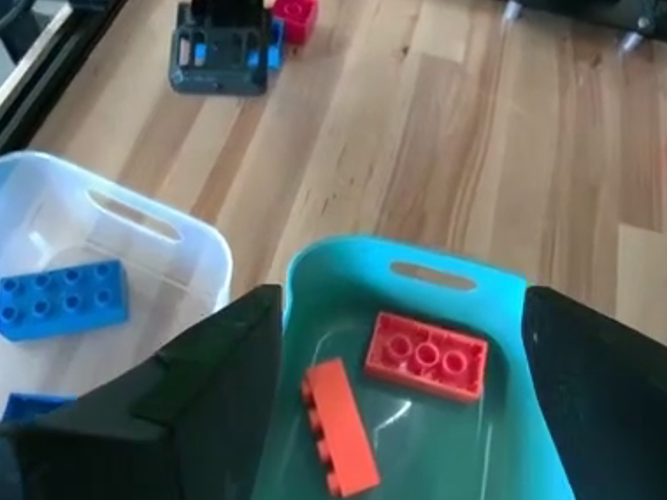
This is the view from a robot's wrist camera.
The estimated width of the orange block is 0.025m.
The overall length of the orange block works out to 0.065m.
